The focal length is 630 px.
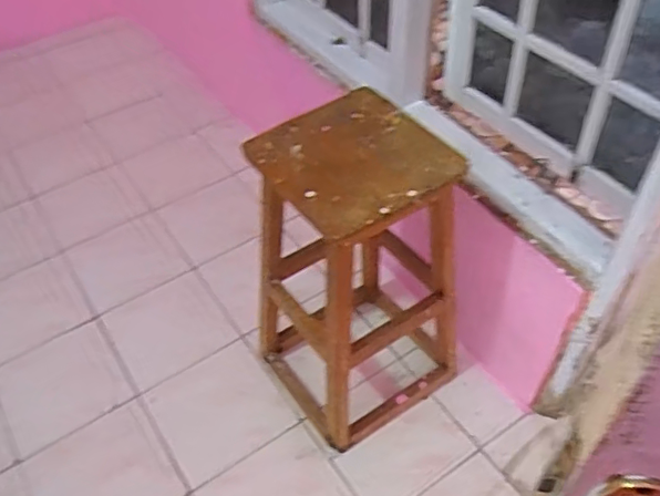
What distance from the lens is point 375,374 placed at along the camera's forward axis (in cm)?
156.2

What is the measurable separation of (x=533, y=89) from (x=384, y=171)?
46.00 inches

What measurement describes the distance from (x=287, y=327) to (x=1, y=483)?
2.405ft

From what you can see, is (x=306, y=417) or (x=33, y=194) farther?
(x=33, y=194)

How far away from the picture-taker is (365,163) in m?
1.072

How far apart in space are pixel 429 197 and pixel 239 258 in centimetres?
87.7

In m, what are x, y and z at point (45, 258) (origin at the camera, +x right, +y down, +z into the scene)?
(-0.850, 0.031, 1.873)

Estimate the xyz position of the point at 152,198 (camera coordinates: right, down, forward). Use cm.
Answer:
(-61.8, -17.1, 217.5)

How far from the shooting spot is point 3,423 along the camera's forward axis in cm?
150.5

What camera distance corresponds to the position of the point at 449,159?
1063 millimetres

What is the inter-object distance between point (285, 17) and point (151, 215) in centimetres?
72.4

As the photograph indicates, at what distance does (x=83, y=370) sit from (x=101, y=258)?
1.317ft

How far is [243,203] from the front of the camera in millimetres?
2030

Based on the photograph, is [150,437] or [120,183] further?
[120,183]

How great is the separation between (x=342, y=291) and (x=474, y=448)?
61.7 cm

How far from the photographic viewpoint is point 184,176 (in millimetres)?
2211

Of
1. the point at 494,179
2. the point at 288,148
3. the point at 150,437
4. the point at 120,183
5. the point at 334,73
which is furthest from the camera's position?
the point at 120,183

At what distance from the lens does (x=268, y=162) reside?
1.077 meters

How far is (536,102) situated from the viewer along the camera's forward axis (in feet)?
6.653

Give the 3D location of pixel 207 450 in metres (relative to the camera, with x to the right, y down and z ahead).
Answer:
(-0.286, 0.473, 1.465)

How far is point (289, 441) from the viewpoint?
151.1 centimetres

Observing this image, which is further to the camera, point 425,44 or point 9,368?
point 9,368

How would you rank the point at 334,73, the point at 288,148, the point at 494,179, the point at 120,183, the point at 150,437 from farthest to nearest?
the point at 120,183 → the point at 334,73 → the point at 150,437 → the point at 494,179 → the point at 288,148
